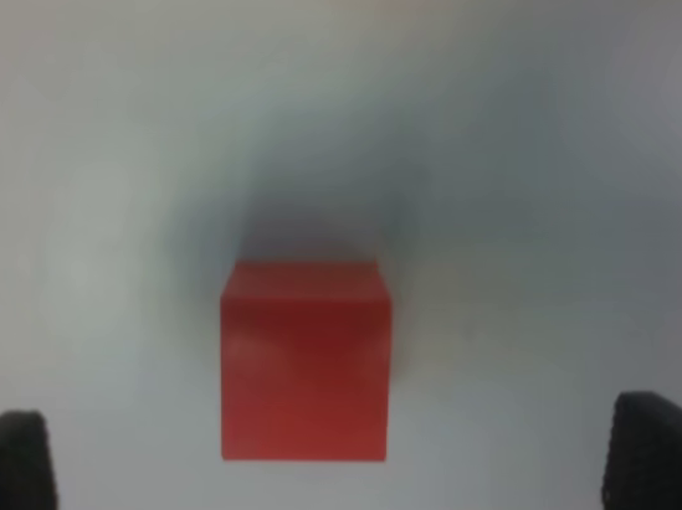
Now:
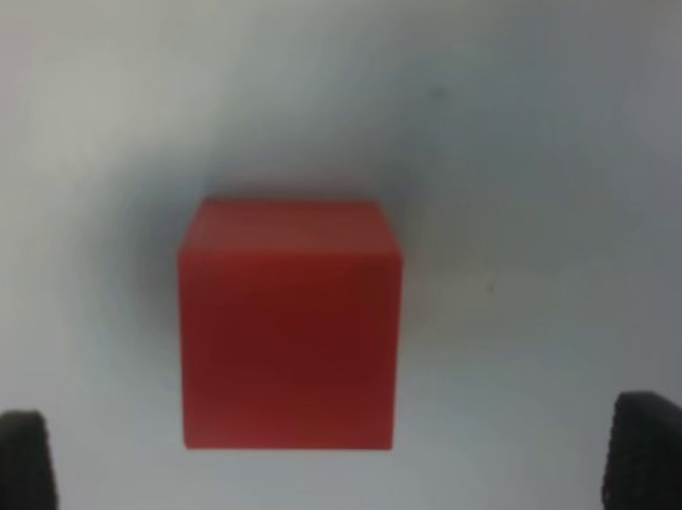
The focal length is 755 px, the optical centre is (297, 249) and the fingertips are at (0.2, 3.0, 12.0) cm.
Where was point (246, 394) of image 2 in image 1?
[270, 414]
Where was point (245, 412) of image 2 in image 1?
[269, 429]
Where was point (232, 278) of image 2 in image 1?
[261, 320]
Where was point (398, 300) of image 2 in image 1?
[389, 335]
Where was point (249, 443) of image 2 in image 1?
[272, 454]
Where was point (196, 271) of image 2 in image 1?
[234, 314]
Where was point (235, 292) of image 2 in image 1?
[263, 330]
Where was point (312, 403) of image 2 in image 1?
[321, 420]
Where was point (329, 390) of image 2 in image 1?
[334, 409]
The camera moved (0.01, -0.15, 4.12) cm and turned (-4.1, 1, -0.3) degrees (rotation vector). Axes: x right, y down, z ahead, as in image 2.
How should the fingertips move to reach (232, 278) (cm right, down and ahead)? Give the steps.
Match in image 1: (261, 320)
Lens distortion: small
Corrected for the turn = (261, 320) rotated by (4.1, -1, 0.3) degrees = (248, 266)
Parallax in x = 248 - 232 = 16 px
Pixels from centre = 248 - 297 = -49 px
Depth = (focal length · move right - pixels from centre · move ahead) / parallax = (755 · 0.01 - (-49) · 4.12) / 16 = (7.55 - (-201.88)) / 16 = 209.43 / 16 = 13.1 cm
Right of the camera = (x - centre x) · depth / focal length = (232 - 297) · 13.1 / 755 = -1.1 cm
Down from the camera = (y - centre y) · depth / focal length = (278 - 249) · 13.1 / 755 = 0.5 cm
Offset = (right, down, depth) - fingertips = (-1.1, 0.5, 13.1) - (0.2, 3.0, 12.0) = (-1.3, -2.5, 1.1) cm
Would closing now pinch that exact spot? no
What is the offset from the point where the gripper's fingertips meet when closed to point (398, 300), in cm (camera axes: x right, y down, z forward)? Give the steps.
Match in image 1: (389, 335)
Lens distortion: small
Corrected for the turn = (389, 335) rotated by (4.1, -1, 0.3) degrees = (375, 281)
Parallax in x = 375 - 398 = -23 px
Pixels from centre = 375 - 297 = 78 px
Depth = (focal length · move right - pixels from centre · move ahead) / parallax = (755 · 0.01 - 78 · 4.12) / (-23) = (7.55 - 321.36) / (-23) = -313.81 / (-23) = 13.6 cm
Right of the camera = (x - centre x) · depth / focal length = (398 - 297) · 13.6 / 755 = 1.8 cm
Down from the camera = (y - centre y) · depth / focal length = (300 - 249) · 13.6 / 755 = 0.9 cm
Offset = (right, down, depth) - fingertips = (1.8, 0.9, 13.6) - (0.2, 3.0, 12.0) = (1.6, -2.1, 1.6) cm
Would closing now pinch that exact spot? no
